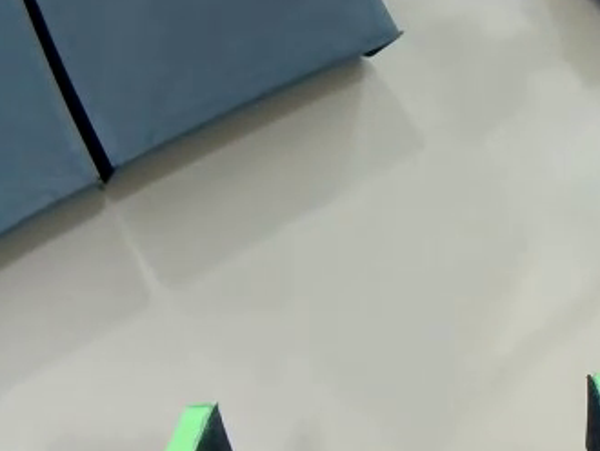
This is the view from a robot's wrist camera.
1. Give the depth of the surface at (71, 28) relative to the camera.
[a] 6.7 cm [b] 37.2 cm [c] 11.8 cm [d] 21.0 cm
[b] 37.2 cm
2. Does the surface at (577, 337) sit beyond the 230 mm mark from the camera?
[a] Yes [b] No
[a] Yes
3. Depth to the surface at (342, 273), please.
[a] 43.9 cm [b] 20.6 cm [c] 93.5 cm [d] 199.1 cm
[a] 43.9 cm
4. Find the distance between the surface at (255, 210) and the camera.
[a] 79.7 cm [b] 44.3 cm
[b] 44.3 cm
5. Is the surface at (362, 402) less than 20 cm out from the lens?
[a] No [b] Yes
[a] No
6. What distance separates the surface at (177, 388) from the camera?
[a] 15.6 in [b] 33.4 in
[a] 15.6 in
